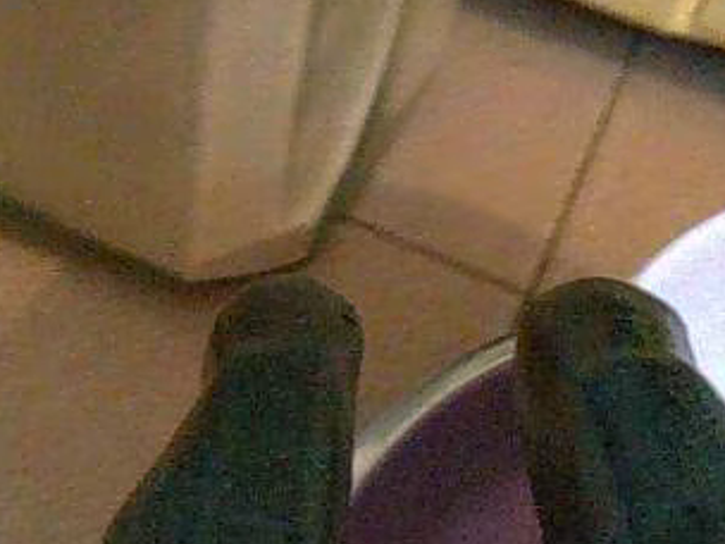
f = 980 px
From this vantage point, how far off is the spot at pixel (10, 130)? Roughly is fine. Answer: 0.17 metres.
Can you tell how far the spot at pixel (125, 199) is from the camera? Roughly is fine. Answer: 0.18 metres.
how far apart the spot at pixel (125, 199) and the spot at pixel (242, 351)
Roughly is fine. Answer: 0.10 metres.
